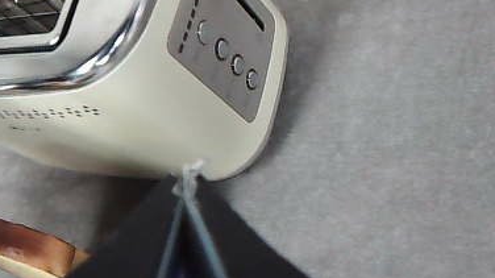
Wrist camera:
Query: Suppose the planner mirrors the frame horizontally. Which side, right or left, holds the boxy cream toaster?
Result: right
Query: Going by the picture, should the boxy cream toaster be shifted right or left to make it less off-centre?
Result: right
